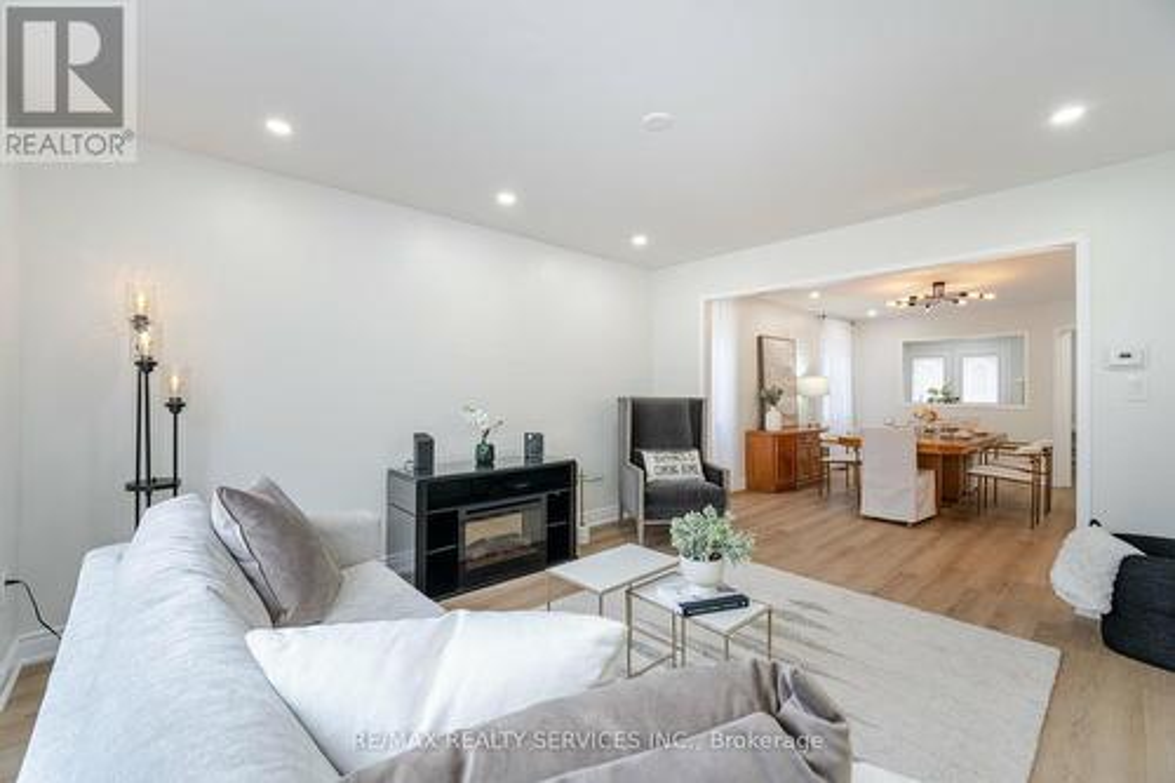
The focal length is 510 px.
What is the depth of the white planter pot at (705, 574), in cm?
205.3
